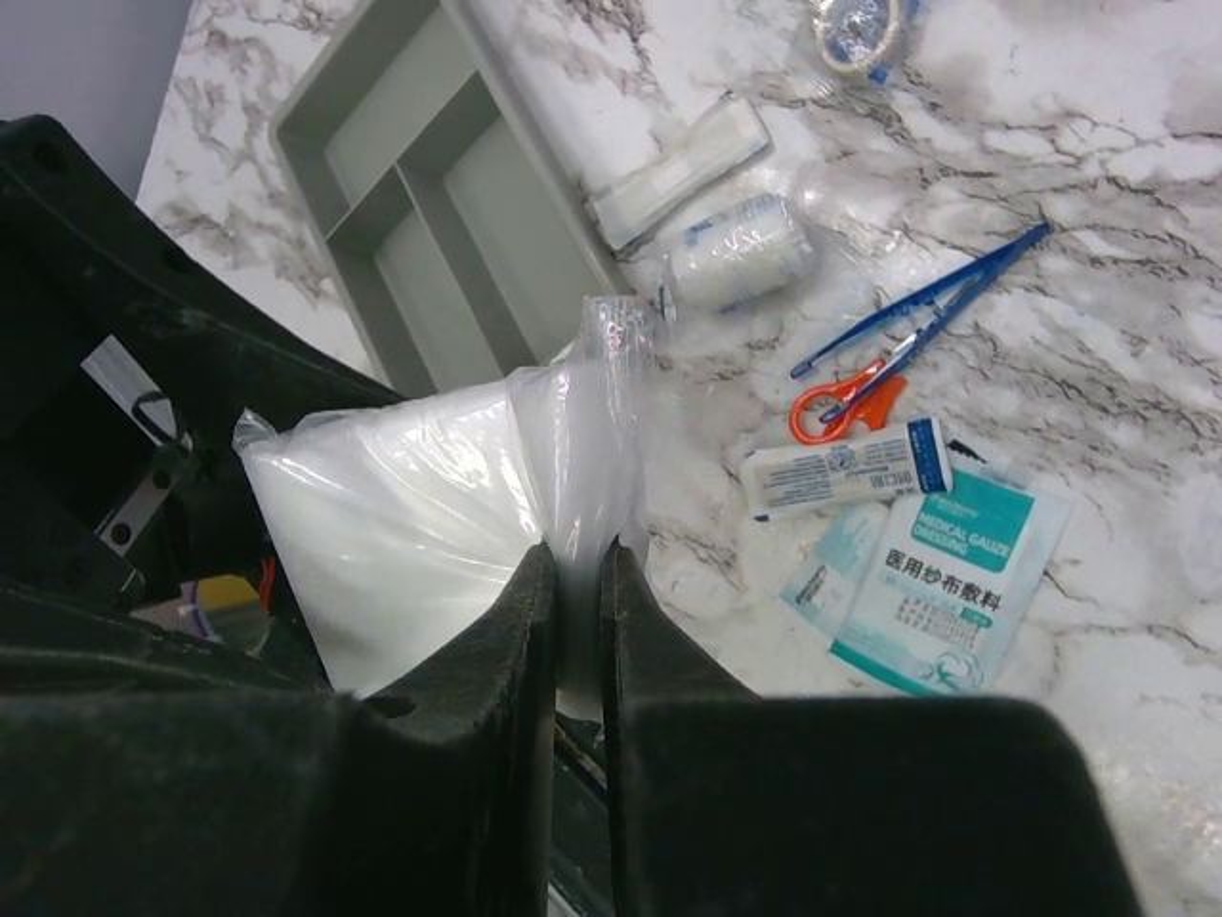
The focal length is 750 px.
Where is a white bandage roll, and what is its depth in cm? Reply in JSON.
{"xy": [749, 249], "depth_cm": 30.0}
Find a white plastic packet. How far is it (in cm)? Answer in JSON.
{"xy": [405, 511], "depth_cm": 16.0}
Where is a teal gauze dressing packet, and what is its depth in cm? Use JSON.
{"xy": [961, 558], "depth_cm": 28.9}
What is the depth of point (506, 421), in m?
0.149
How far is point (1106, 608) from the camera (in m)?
0.272
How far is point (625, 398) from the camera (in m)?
0.130
